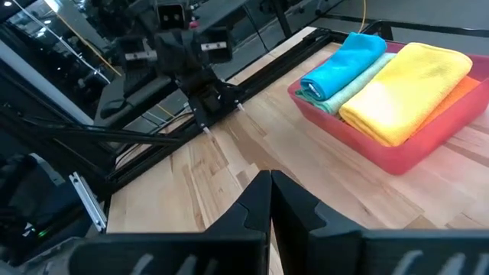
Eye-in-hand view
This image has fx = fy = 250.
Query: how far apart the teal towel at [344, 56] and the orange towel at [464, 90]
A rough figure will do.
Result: approx. 19 cm
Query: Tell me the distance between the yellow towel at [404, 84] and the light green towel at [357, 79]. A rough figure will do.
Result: approx. 8 cm
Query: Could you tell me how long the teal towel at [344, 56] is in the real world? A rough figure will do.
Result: approx. 16 cm
